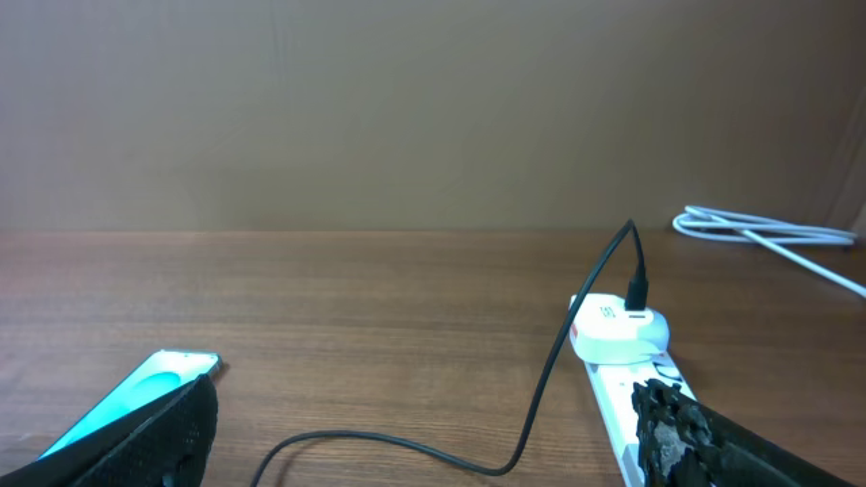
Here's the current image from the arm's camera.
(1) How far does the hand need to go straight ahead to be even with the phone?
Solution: 0.222 m
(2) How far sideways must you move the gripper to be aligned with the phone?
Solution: left 0.223 m
